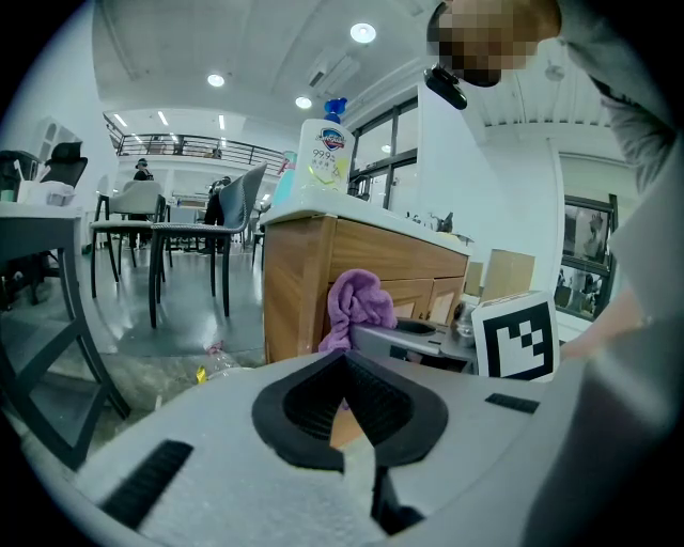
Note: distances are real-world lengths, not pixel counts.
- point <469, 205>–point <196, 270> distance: 3.718 metres
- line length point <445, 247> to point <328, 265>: 0.311 metres
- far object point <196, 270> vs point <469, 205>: point <469, 205>
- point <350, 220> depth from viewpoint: 0.180 metres
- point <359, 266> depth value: 0.199 metres
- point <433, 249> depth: 0.305 metres
